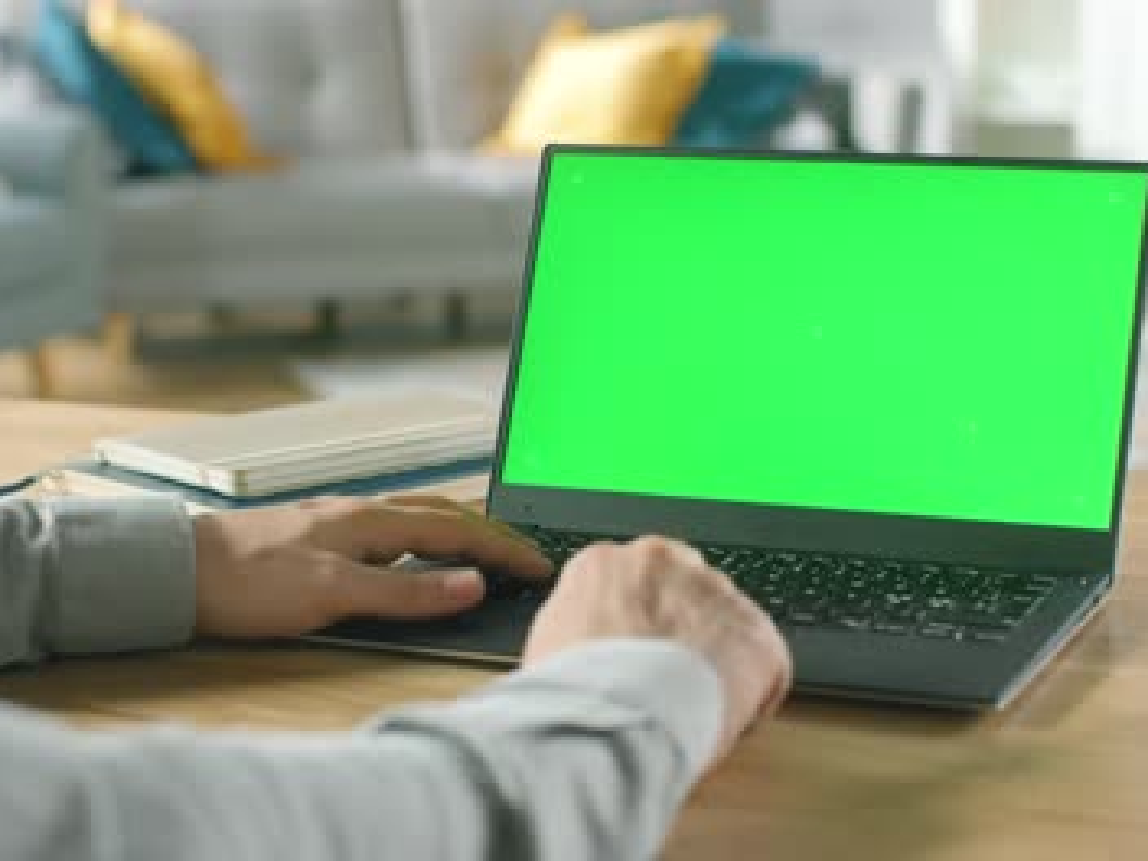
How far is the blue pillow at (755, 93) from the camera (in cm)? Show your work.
Opposite edges: (674, 142), (818, 65)
Physical size ≈ 36.2 cm
Apparent size = √((818 − 674)² + (142 − 65)²) = 163 px
Focal length ≈ 2310 px
Depth = focal length × physical size / apparent size = 2310 × 36.2 / 163 = 513.0 cm
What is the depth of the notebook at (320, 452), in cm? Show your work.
Opposite edges: (119, 467), (497, 409)
Physical size ≈ 21.7 cm
Apparent size = √((497 − 119)² + (467 − 409)²) = 382 px
Depth = focal length × physical size / apparent size = 2310 × 21.7 / 382 = 131.2 cm
